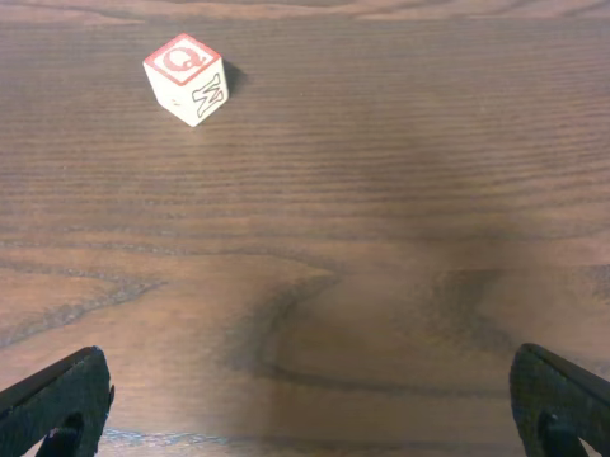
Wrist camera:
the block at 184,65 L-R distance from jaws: 6 centimetres to the left
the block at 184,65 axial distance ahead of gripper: 15 centimetres
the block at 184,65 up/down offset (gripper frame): 6 centimetres up
